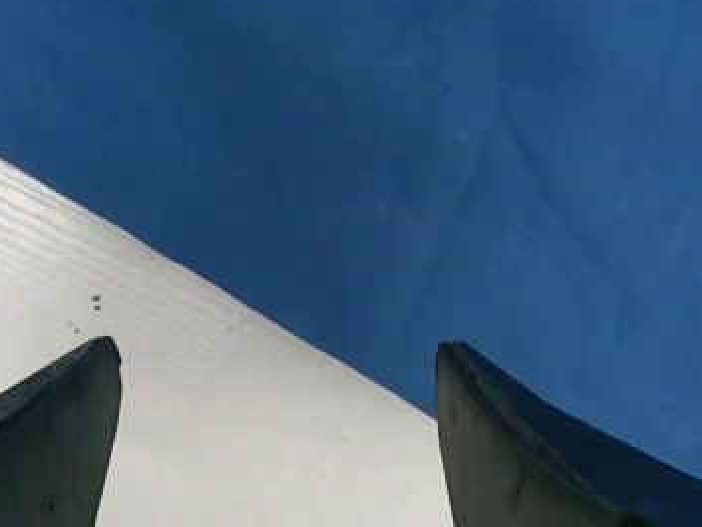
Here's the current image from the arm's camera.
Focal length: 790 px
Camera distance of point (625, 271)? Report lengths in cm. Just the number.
22.0
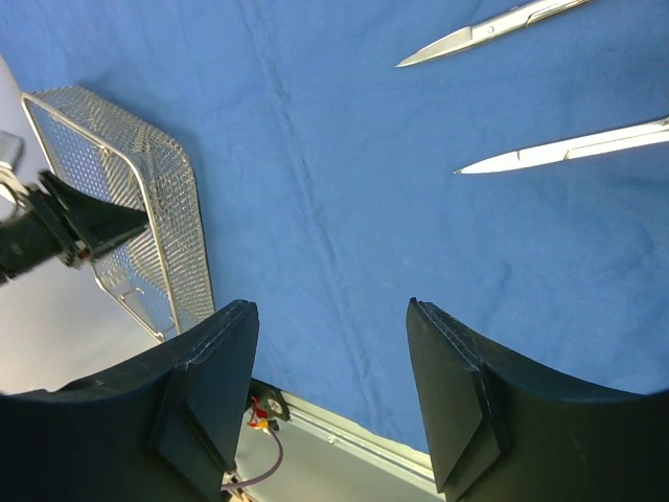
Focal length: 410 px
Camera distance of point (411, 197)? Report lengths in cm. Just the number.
28.8
